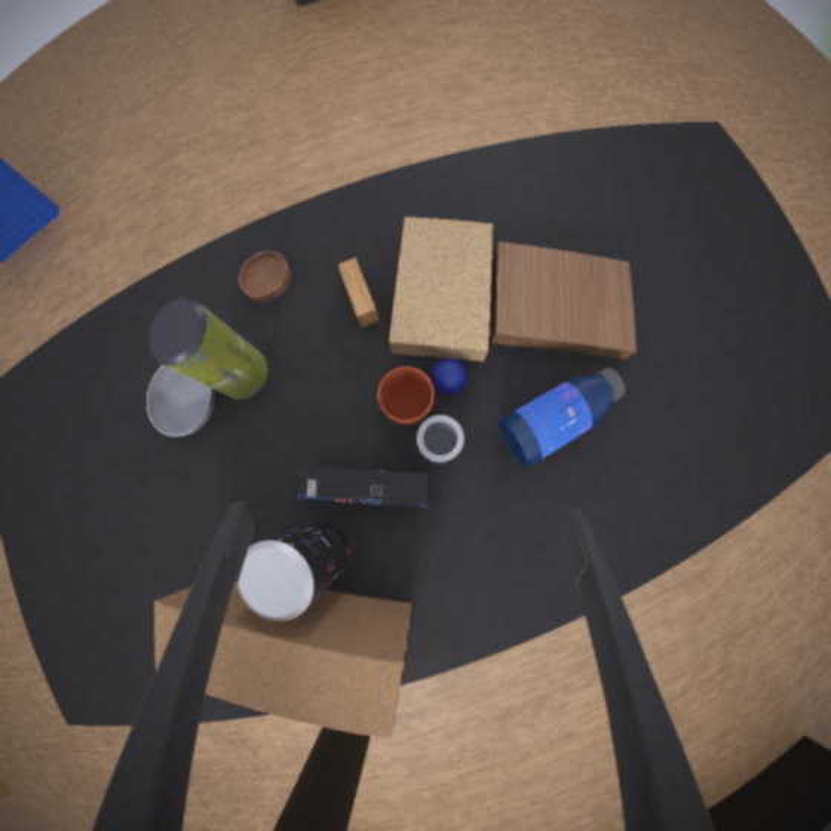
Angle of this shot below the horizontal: 81 deg
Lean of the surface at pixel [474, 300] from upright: 90 deg
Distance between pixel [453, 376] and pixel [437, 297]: 7 cm
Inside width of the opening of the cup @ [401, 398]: 4 cm
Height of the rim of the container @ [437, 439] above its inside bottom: 4 cm
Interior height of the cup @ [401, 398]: 4 cm
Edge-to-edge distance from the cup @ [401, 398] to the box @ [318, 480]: 4 cm
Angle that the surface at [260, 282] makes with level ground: 0 deg
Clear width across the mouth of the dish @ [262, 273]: 5 cm
